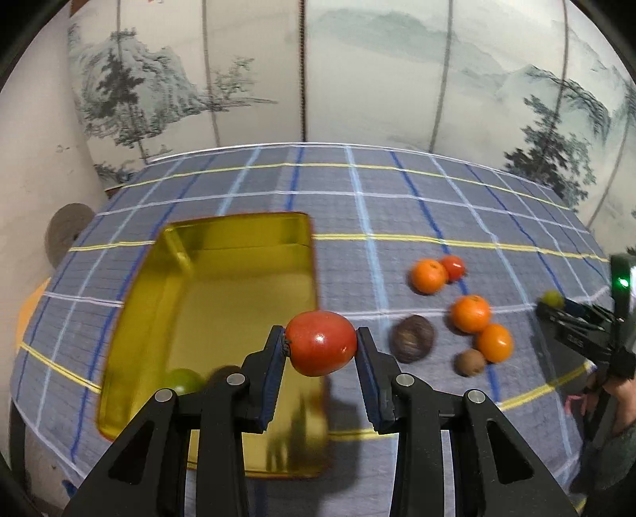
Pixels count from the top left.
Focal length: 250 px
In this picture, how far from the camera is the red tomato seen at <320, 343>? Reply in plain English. I'd say 10.3 centimeters.
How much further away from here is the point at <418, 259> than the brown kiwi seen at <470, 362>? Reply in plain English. 10.7 centimeters, approximately.
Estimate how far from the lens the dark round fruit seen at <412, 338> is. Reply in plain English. I'd estimate 18.4 centimeters.
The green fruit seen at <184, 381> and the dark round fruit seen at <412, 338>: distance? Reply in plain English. They're about 18.2 centimeters apart.
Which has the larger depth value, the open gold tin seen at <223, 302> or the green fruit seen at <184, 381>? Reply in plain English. The open gold tin is more distant.
